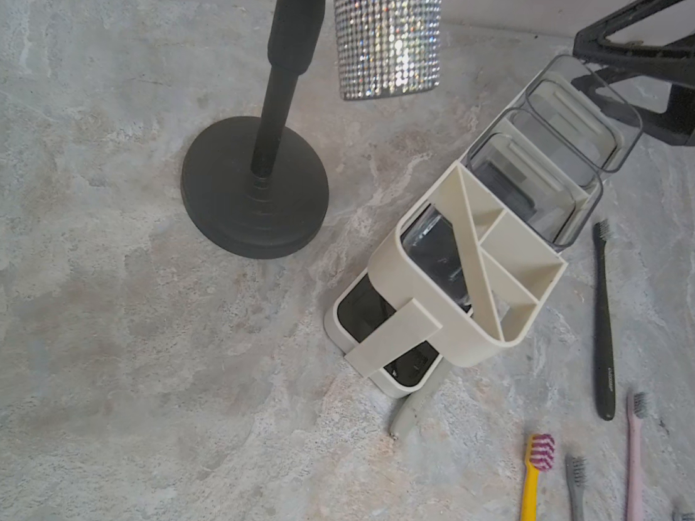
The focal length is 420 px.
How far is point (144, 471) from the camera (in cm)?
24.1
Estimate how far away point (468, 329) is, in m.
0.19
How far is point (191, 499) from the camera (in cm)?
24.1
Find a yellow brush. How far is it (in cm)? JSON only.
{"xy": [540, 449], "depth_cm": 29.2}
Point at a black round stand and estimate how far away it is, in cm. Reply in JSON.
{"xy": [256, 216], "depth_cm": 30.1}
